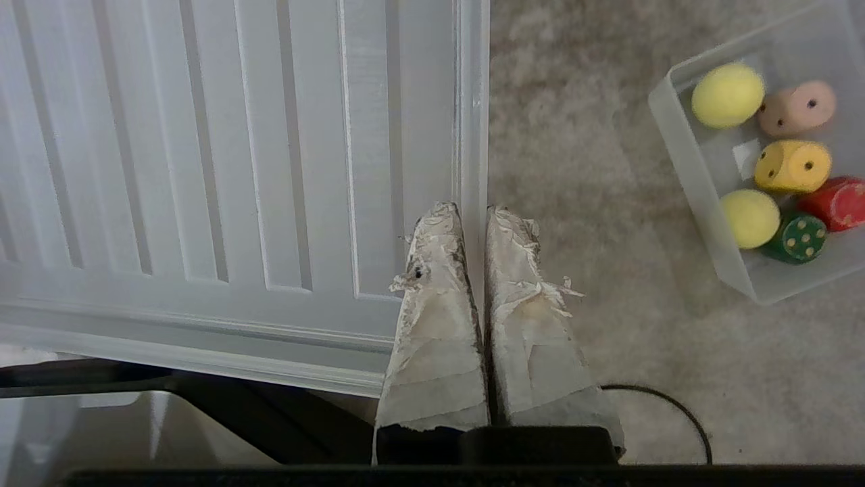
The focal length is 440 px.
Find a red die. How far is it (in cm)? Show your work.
Position in the image: (833, 203)
Endpoints: (831, 178), (831, 230)
Size in the image = 230 - 178 = 52 px
Physical size ~ 5.6 cm
Depth = focal length * physical size / size in the image = 440 * 5.6 / 52 = 47.4 cm
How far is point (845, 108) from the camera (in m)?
0.442
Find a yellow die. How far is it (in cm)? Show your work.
Position in the image: (794, 164)
Endpoints: (791, 191), (795, 140)
Size in the image = sqrt((795 - 791)**2 + (191 - 140)**2) = 51 px
Physical size ~ 5.4 cm
Depth = focal length * physical size / size in the image = 440 * 5.4 / 51 = 46.6 cm
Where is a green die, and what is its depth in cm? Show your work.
Position in the image: (794, 247)
Endpoints: (785, 262), (806, 213)
Size in the image = sqrt((806 - 785)**2 + (262 - 213)**2) = 53 px
Physical size ~ 5.6 cm
Depth = focal length * physical size / size in the image = 440 * 5.6 / 53 = 46.5 cm
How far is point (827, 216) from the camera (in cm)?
45.7
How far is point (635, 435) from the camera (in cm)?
54.6
